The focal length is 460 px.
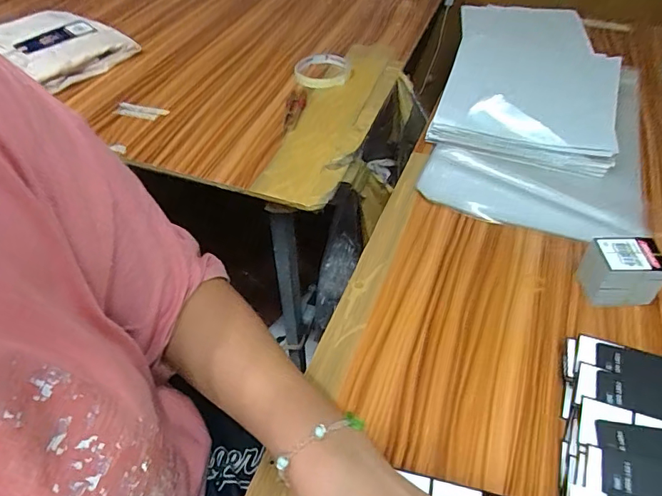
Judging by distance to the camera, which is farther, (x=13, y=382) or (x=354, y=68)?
(x=354, y=68)

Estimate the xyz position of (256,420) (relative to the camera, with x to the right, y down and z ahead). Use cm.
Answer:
(-4.6, 10.6, 27.7)

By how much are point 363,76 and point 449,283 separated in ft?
1.37

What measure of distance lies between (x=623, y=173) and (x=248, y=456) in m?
0.52

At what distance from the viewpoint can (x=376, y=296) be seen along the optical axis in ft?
1.41

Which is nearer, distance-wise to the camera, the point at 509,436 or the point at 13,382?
the point at 13,382

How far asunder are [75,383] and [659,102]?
0.80 metres

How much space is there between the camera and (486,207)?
580mm

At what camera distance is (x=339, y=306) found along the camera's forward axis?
16.72 inches

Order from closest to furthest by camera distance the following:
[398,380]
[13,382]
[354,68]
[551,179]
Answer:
1. [13,382]
2. [398,380]
3. [551,179]
4. [354,68]

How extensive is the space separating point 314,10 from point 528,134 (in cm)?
76.2

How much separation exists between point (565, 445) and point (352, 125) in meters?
0.44

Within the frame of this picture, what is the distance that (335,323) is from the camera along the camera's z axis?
408 millimetres

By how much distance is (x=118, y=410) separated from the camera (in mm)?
230

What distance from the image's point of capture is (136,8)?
1221mm

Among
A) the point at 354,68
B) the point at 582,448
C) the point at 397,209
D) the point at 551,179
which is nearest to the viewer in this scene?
the point at 582,448

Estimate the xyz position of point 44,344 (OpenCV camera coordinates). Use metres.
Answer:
(-0.126, 0.043, 0.198)

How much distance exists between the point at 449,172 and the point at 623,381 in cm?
30.7

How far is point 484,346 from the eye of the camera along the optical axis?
38.9 cm

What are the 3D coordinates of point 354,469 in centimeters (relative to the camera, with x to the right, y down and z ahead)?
(1.2, 11.5, 23.5)

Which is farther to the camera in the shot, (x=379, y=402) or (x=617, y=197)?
(x=617, y=197)

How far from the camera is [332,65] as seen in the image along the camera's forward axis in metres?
0.73

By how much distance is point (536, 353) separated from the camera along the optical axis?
15.11 inches
